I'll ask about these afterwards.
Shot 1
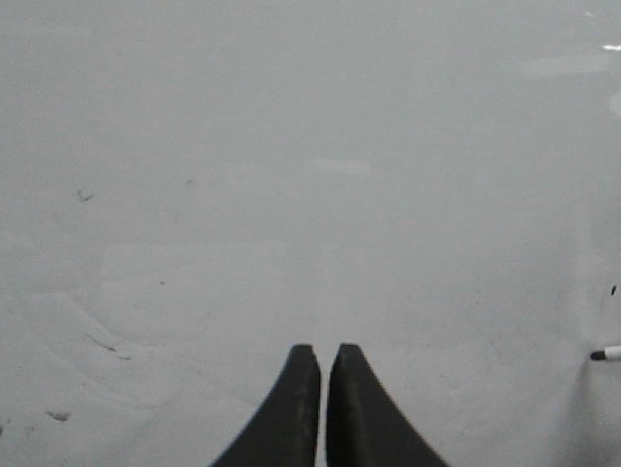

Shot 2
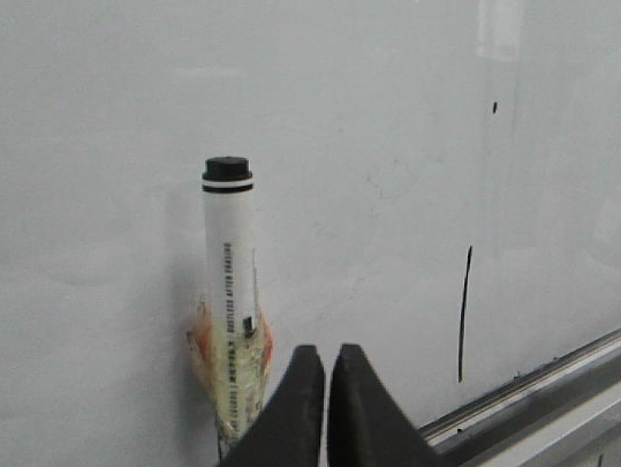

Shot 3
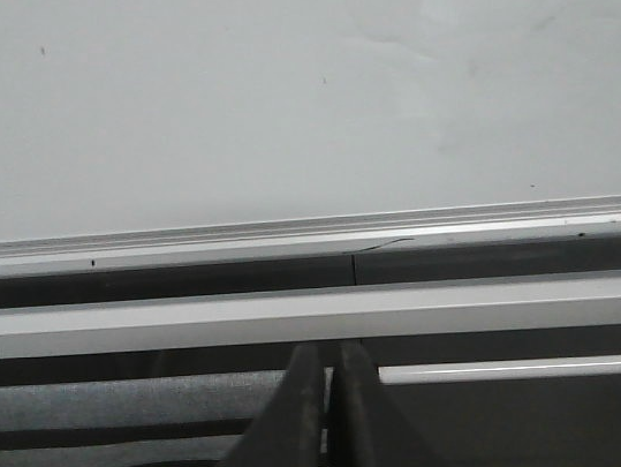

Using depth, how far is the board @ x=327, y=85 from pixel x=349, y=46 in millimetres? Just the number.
17
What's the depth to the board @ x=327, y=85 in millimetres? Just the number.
217
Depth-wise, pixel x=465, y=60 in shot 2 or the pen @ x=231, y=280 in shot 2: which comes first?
pen @ x=231, y=280 in shot 2
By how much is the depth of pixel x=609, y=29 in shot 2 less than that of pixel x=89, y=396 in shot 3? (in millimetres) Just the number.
49
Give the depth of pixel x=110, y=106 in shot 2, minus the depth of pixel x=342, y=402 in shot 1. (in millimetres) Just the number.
77
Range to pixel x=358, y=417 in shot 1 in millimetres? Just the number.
85
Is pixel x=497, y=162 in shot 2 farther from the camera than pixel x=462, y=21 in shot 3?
yes
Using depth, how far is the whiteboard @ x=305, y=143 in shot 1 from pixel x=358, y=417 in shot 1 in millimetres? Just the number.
130
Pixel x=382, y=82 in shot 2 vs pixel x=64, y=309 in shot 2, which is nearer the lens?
pixel x=64, y=309 in shot 2
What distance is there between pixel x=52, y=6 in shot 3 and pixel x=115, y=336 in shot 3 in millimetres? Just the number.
163
